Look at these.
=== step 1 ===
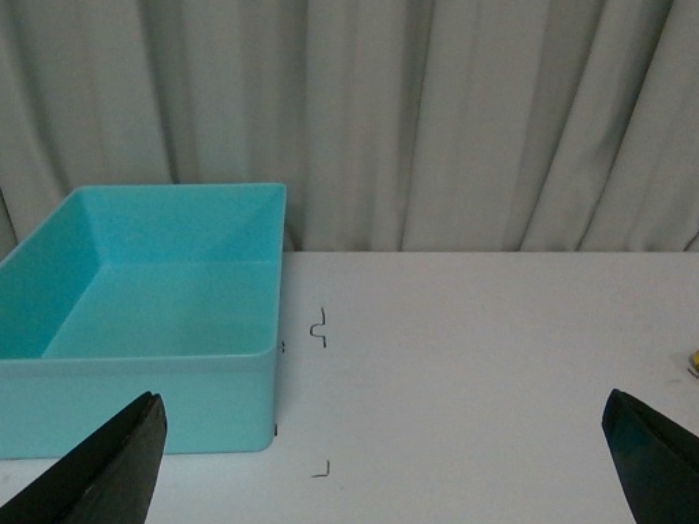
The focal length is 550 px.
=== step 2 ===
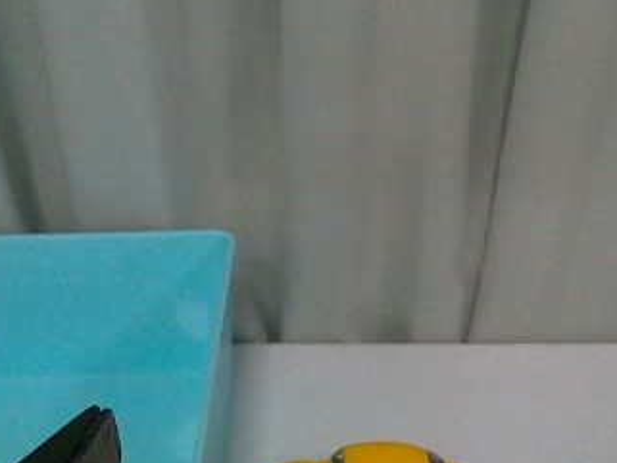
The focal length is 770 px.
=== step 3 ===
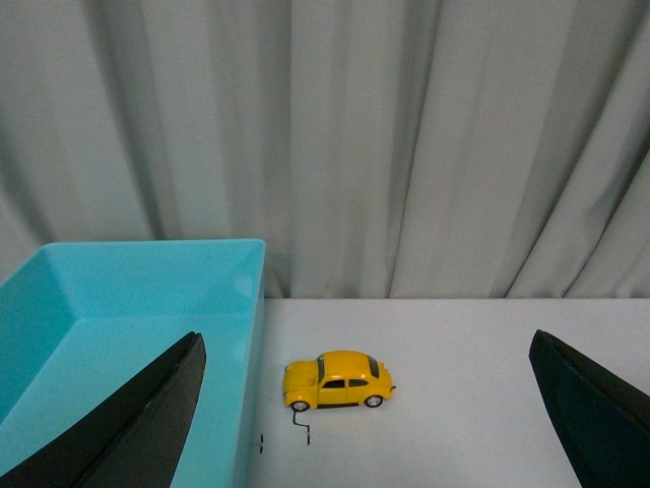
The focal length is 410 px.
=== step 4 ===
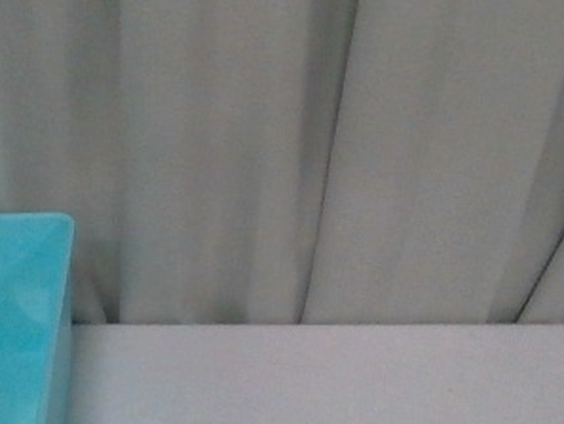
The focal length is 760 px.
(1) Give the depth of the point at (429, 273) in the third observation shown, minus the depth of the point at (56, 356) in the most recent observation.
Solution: 6.4in
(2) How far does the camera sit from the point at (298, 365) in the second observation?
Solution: around 19.7in
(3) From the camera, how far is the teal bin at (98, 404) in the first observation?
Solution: around 14.6in
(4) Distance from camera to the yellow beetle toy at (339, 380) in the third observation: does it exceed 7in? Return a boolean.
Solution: true
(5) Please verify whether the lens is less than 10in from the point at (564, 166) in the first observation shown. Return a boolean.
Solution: false
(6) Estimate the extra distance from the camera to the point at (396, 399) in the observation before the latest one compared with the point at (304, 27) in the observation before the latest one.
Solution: around 2.2in
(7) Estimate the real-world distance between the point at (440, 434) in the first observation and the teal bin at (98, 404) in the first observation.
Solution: around 10.2in
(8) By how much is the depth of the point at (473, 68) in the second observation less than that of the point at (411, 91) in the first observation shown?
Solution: 6.2in
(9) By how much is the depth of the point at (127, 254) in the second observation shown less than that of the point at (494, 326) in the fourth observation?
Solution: 4.3in
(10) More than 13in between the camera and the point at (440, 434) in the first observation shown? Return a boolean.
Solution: true
